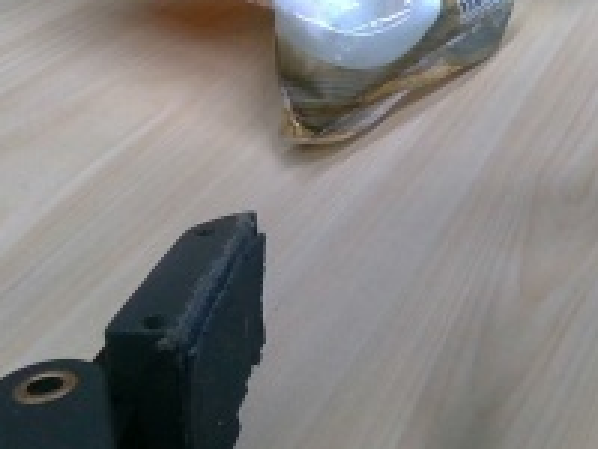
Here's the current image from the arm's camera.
[INFO] foreground pick, point (192, 31) vs point (312, 73): point (312, 73)
[INFO] point (587, 64) camera depth (centimeters): 28.8
[INFO] less depth (point (509, 330) vs point (482, 37)): point (509, 330)
[INFO] point (106, 85) distance from viewpoint (centimeters): 28.2
[INFO] point (273, 378) depth value (centimeters): 18.5
